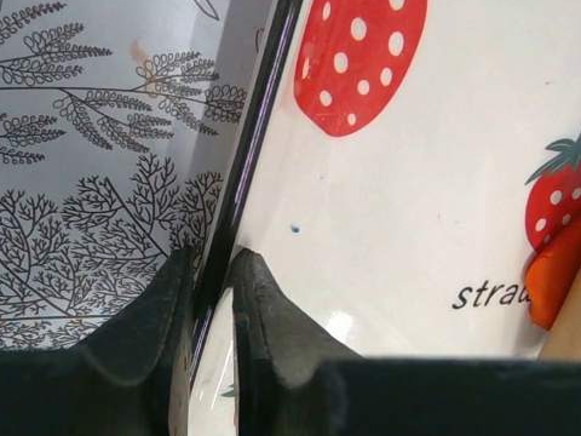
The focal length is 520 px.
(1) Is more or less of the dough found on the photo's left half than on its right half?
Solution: less
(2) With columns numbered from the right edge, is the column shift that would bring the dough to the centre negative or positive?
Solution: positive
